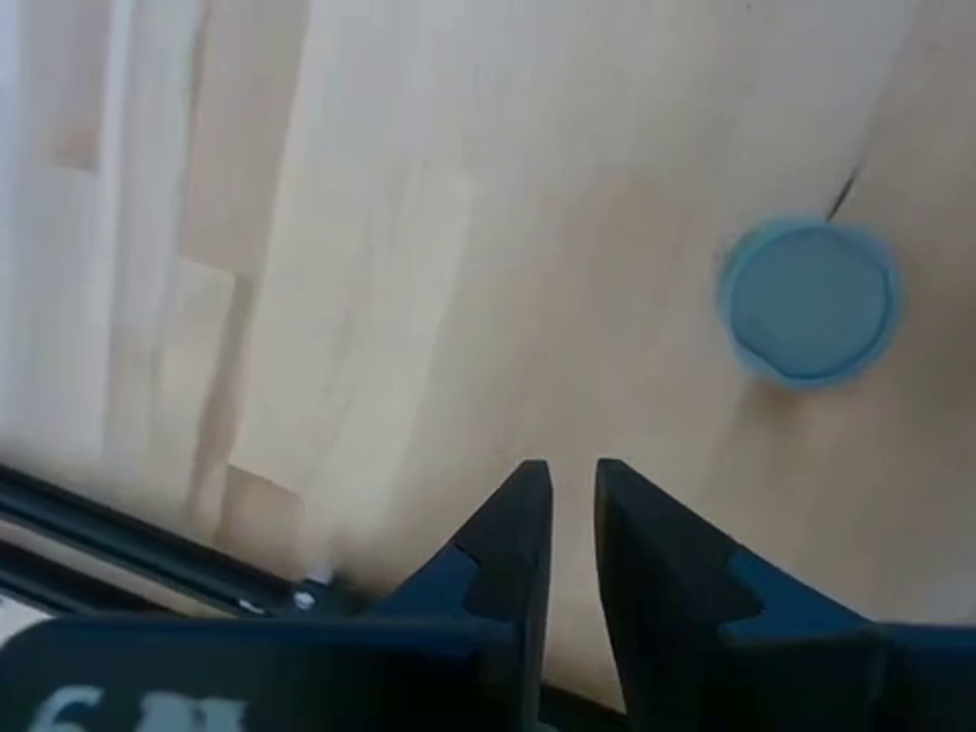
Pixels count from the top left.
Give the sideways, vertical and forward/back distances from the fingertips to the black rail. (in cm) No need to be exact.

left 28, down 15 and forward 24

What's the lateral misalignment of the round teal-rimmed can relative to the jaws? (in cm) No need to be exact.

right 11

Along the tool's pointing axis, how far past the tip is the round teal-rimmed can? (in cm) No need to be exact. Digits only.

15

